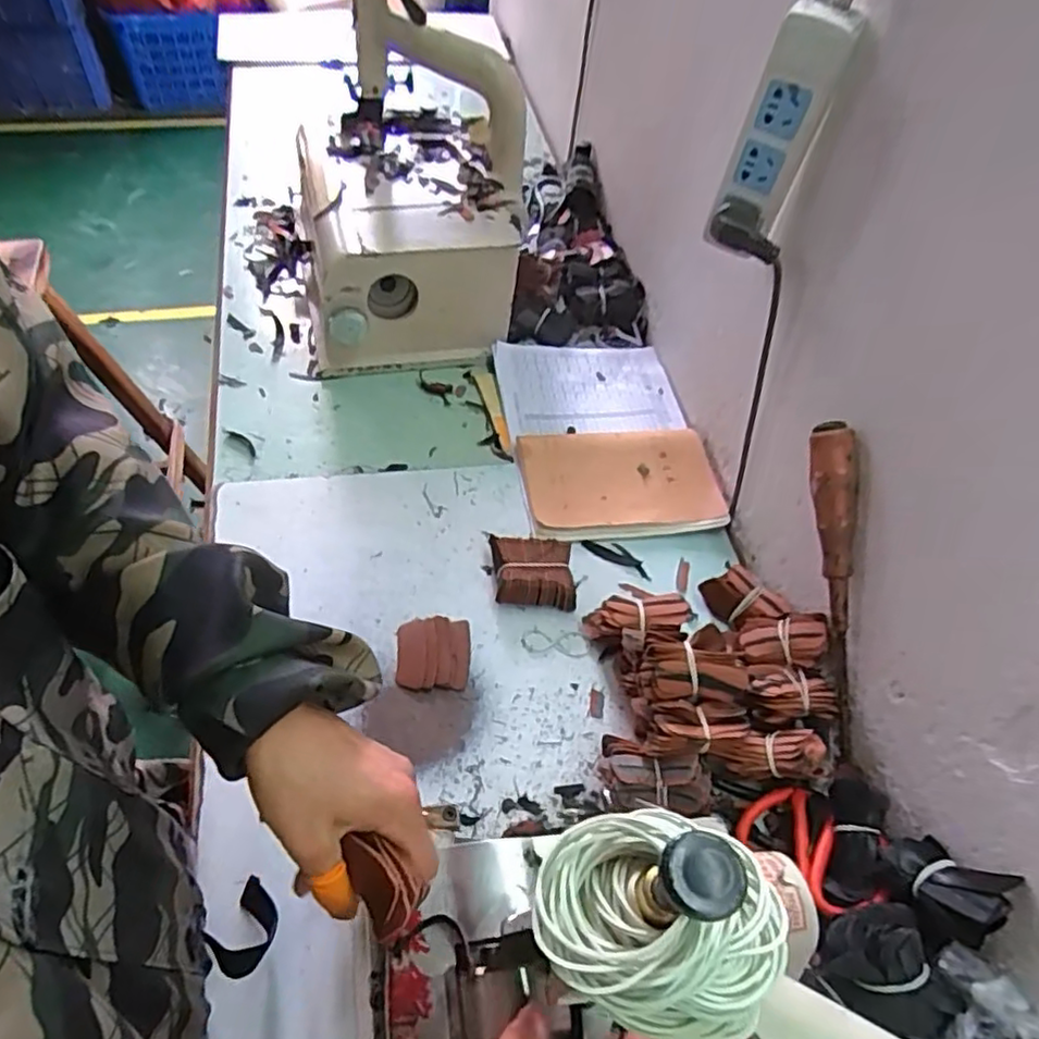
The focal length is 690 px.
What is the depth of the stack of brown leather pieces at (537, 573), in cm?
68.2
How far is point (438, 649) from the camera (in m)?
0.639
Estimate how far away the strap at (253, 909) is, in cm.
48.9
